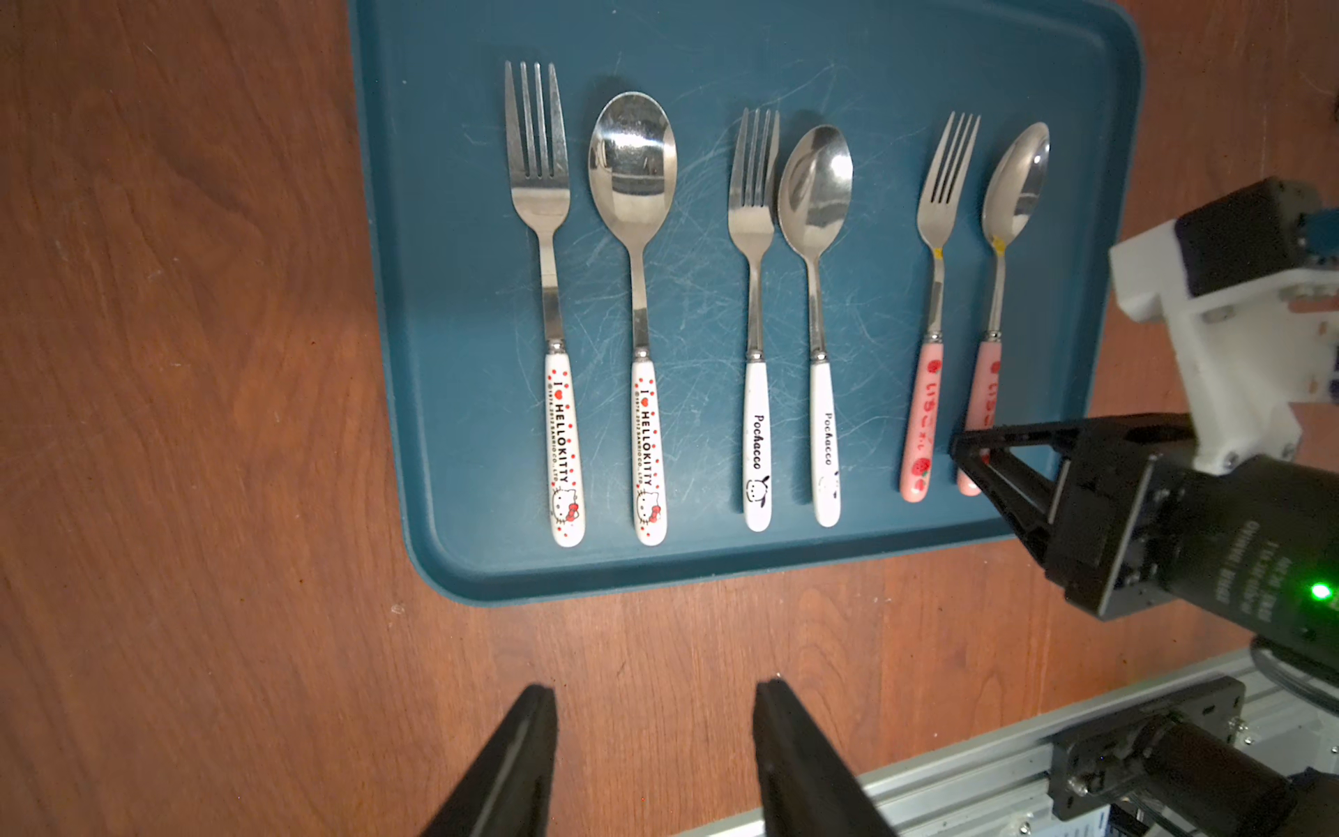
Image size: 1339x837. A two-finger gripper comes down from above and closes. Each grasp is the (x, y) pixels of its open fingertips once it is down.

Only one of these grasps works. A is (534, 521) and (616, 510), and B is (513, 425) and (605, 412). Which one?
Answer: B

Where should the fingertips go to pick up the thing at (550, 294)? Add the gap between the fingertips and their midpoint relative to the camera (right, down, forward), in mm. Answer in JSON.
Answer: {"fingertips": [[531, 344], [580, 342]], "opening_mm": 21, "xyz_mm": [-47, -32, 204]}

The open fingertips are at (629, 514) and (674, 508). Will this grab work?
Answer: No

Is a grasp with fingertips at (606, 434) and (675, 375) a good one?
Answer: Yes

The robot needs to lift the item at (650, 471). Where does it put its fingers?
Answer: [[606, 338], [671, 340]]

